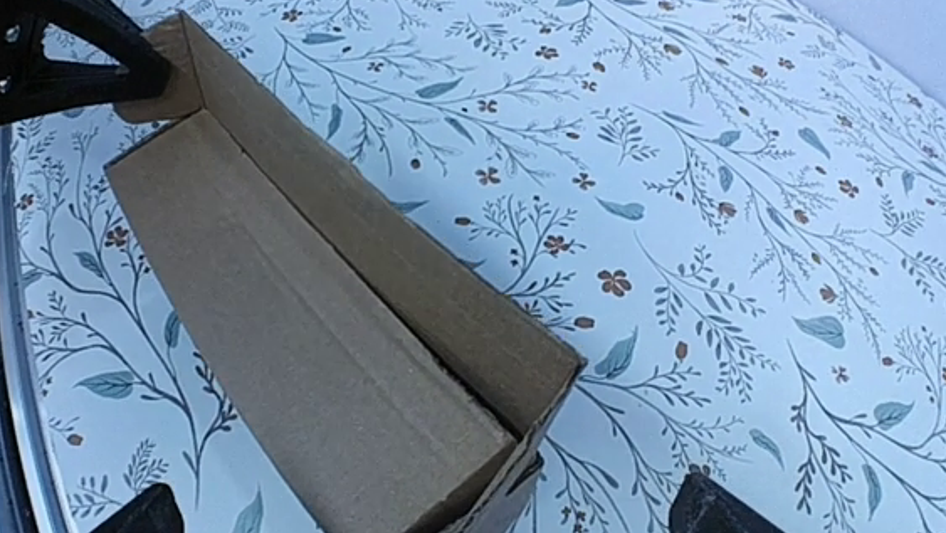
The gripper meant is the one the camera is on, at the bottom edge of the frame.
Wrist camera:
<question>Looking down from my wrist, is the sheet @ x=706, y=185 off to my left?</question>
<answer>No</answer>
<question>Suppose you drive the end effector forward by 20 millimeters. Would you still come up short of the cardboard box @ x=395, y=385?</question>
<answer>Yes</answer>
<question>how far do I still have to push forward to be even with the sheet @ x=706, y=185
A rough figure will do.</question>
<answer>23 centimeters</answer>
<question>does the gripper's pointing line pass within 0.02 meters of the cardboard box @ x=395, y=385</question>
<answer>Yes</answer>
